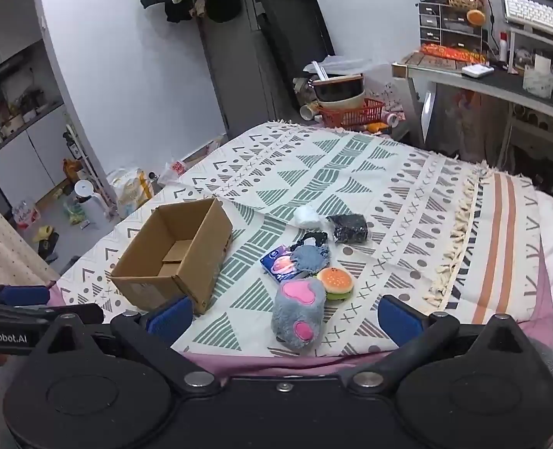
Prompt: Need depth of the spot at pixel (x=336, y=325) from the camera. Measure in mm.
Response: 380 mm

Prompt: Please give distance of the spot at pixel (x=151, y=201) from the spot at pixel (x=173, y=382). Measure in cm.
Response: 78.3 cm

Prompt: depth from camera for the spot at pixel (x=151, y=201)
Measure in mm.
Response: 758 mm

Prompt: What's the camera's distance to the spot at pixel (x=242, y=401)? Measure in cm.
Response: 5.1 cm

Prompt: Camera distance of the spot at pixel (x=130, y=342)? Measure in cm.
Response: 6.8 cm

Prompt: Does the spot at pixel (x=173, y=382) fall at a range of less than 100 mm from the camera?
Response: Yes

